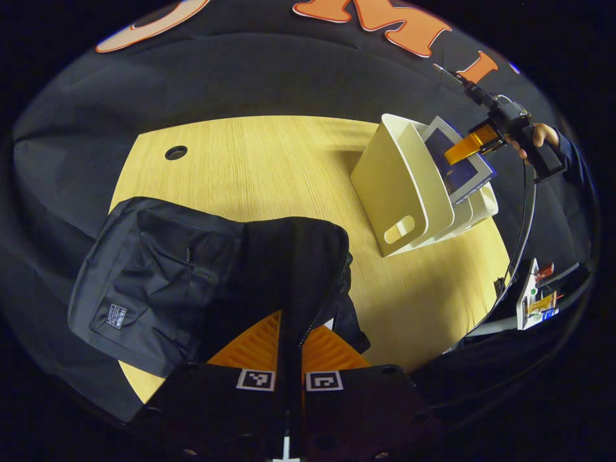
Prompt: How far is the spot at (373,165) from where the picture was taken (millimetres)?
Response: 366

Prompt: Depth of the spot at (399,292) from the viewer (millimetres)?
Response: 357

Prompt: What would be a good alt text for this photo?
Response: A wide-angle view of a wooden table with a black bag and a cream file holder, as a hand-held gripper holds a book at the holder.

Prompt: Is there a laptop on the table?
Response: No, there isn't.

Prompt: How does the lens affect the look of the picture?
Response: Fisheye distortion with dark, rounded edges

